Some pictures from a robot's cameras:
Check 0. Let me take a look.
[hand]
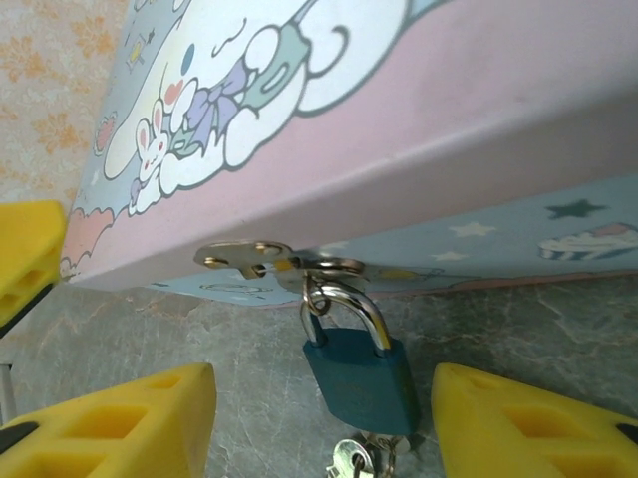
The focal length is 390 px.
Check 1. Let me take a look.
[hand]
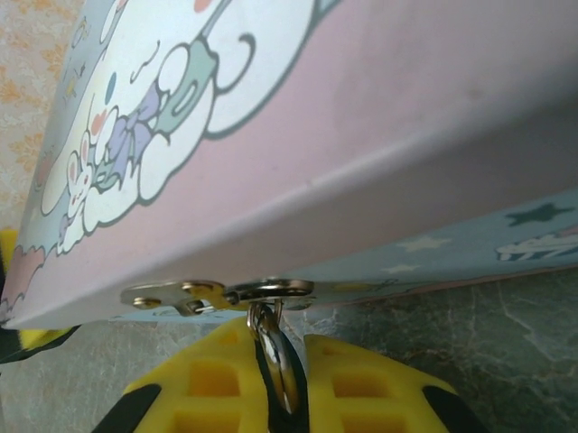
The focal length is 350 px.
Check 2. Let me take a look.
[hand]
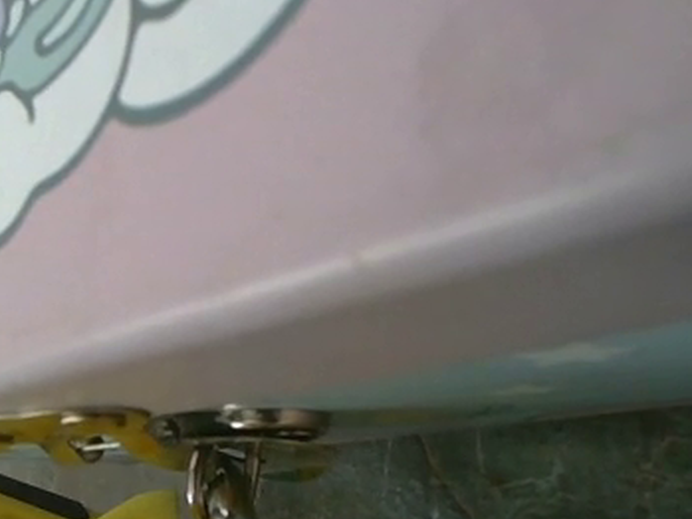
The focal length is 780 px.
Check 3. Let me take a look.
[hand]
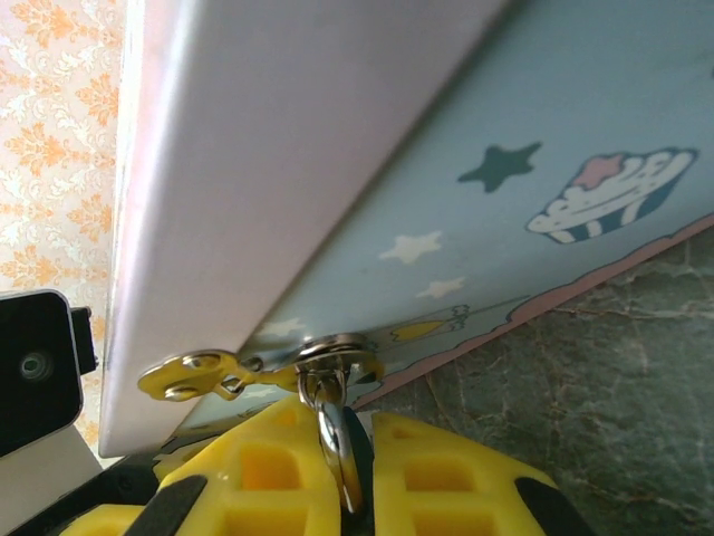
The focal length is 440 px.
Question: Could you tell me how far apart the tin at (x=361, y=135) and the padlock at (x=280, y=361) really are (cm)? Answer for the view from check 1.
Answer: 5.4 centimetres

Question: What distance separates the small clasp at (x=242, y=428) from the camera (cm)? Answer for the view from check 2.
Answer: 7.0 centimetres

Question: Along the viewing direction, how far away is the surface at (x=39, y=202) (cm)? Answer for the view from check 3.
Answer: 50.2 centimetres

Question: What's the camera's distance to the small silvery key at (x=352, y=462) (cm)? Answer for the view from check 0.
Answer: 11.3 centimetres

